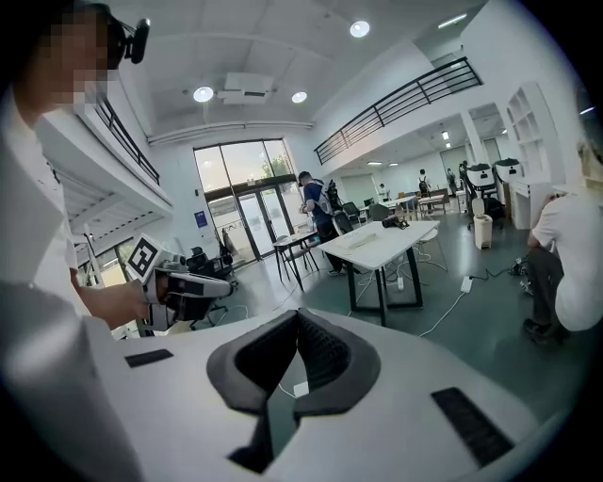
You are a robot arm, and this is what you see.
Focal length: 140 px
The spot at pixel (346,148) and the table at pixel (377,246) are 526 cm apart.
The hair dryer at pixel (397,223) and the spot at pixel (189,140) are 590 cm apart.
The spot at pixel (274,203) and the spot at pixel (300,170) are 176 cm apart.
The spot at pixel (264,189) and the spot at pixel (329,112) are 411 cm apart.
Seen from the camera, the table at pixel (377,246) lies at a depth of 80 cm.
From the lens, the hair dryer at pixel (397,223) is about 97 cm away.
